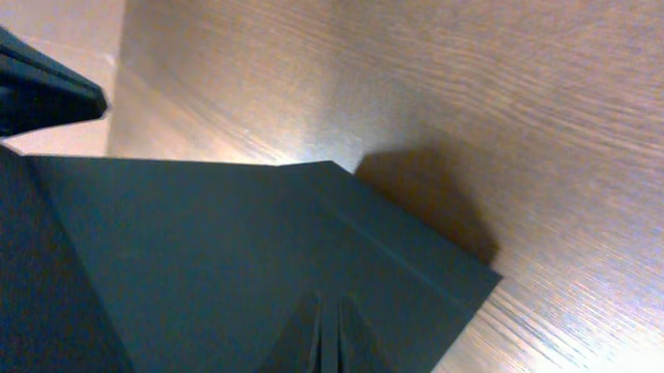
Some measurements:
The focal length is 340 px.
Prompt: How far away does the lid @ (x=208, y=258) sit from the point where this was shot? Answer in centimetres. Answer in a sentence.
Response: The lid @ (x=208, y=258) appears at a camera distance of 16.4 centimetres.

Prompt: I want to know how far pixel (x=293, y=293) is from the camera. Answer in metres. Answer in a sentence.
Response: The camera is separated from pixel (x=293, y=293) by 0.171 metres.

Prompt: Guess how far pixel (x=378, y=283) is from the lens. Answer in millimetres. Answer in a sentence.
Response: The camera is separated from pixel (x=378, y=283) by 218 millimetres.

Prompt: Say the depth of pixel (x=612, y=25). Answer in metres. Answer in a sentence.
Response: Pixel (x=612, y=25) has a depth from the camera of 0.241 metres.

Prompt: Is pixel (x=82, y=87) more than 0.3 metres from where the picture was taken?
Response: No

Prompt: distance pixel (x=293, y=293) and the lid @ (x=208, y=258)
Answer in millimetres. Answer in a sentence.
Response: A string stretched from pixel (x=293, y=293) to the lid @ (x=208, y=258) would measure 46 millimetres.

